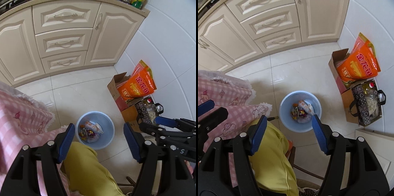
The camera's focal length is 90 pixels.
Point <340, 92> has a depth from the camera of 29.7 inches.
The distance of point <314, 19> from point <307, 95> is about 23.5 inches.
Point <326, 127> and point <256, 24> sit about 29.1 inches from each other.
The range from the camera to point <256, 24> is 18.4 inches.
